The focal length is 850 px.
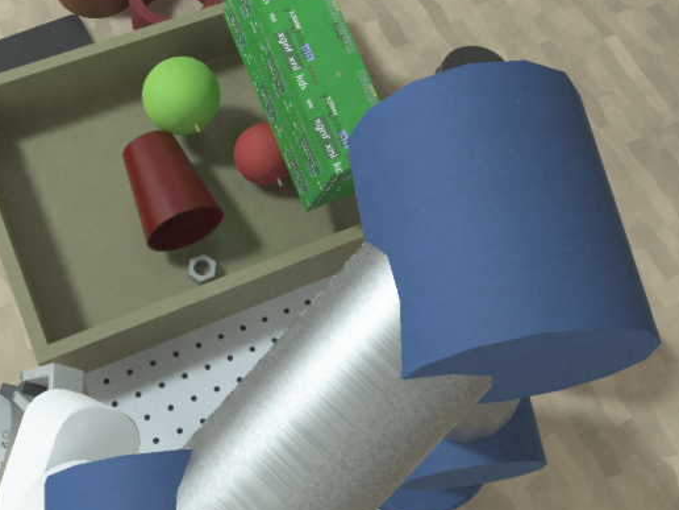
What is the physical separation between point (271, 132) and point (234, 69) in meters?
0.141

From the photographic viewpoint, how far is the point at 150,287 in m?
0.817

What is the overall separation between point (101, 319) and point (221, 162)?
21.0 centimetres

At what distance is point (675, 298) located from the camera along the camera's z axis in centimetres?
90.0

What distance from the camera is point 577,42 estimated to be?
40.17 inches

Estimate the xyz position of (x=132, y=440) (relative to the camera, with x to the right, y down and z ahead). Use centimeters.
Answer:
(-12.3, 11.0, 49.3)

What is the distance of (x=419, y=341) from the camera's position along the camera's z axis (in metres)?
0.325

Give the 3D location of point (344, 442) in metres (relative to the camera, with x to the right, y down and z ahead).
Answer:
(0.001, 0.074, 0.338)

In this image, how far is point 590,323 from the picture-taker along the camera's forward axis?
0.308 metres

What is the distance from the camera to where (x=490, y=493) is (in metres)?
0.789

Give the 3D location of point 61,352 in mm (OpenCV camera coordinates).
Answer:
(-238, 84, 706)

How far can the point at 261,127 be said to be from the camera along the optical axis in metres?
0.840

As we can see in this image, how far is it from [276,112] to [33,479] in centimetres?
42.3

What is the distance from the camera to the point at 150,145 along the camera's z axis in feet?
2.632

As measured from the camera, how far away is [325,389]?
1.112 ft
